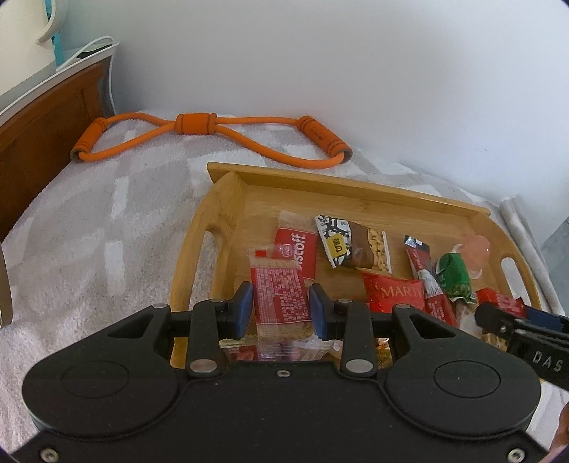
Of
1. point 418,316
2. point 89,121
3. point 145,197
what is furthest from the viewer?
point 89,121

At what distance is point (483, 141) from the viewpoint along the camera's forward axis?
0.34 meters

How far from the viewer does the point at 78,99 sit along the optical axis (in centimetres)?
30.5

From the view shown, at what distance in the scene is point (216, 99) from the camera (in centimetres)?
42.1

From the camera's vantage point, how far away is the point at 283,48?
0.34m

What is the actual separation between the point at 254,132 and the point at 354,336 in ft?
1.15

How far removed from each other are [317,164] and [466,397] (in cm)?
30.5

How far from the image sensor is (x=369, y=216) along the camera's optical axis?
26.8 centimetres

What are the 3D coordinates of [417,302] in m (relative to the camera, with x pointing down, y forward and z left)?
(0.054, 0.167, -0.095)

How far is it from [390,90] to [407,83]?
0.03 meters

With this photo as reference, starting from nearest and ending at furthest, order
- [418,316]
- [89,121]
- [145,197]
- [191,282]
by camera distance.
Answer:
[418,316]
[191,282]
[145,197]
[89,121]

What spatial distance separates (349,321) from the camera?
3.37 inches

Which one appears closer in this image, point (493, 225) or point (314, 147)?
point (493, 225)

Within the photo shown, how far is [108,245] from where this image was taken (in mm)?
210

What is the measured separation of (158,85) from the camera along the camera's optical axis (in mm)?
417

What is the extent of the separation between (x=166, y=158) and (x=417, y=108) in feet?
1.22

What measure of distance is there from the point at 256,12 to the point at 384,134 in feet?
0.93

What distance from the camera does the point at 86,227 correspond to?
0.22 metres

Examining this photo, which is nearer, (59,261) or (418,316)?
(418,316)

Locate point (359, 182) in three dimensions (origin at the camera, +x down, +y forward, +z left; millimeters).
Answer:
(-47, 278, -82)

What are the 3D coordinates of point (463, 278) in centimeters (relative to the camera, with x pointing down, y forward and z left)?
(4.9, 20.2, -16.6)

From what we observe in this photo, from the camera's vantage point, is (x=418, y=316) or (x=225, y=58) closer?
(x=418, y=316)

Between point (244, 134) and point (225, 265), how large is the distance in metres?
0.23
